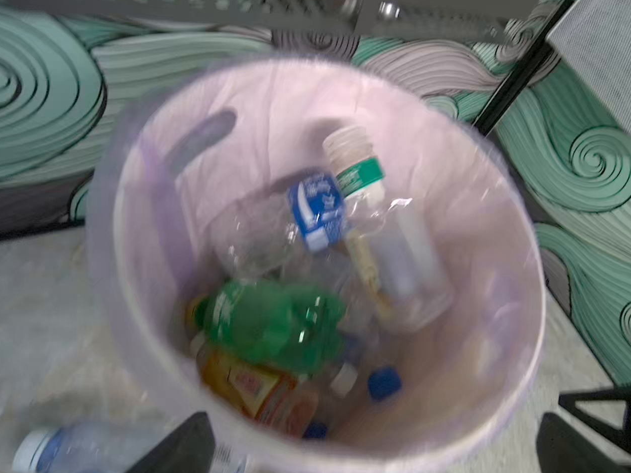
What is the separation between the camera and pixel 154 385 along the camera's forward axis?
0.15 m

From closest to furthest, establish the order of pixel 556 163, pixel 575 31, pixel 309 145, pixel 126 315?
1. pixel 126 315
2. pixel 309 145
3. pixel 575 31
4. pixel 556 163

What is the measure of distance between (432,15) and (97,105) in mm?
351

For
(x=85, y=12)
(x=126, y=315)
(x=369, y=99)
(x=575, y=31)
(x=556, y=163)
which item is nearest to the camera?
(x=126, y=315)

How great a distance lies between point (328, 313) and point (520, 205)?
17.3cm

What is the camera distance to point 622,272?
53.6 cm

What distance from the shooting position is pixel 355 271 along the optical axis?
324 mm

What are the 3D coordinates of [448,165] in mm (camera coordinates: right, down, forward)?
(120, -60, 287)

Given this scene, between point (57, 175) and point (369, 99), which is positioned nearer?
point (369, 99)

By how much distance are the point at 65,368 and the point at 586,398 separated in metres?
0.54

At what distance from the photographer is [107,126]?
42.4cm

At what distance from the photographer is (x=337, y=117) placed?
305 millimetres

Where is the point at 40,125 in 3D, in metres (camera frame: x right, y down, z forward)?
(-0.271, -0.106, 0.396)

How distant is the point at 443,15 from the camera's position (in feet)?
0.84

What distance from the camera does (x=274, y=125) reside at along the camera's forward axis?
0.966 feet

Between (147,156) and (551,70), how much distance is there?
26.78 inches

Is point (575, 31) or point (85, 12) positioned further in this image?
point (575, 31)

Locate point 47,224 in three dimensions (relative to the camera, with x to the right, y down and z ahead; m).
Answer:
(-0.323, -0.015, 0.484)

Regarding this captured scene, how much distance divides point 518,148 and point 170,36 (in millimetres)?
641

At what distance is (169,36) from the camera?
0.37 metres

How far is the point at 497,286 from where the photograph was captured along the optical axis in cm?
23.1

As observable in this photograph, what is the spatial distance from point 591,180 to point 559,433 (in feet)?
2.18
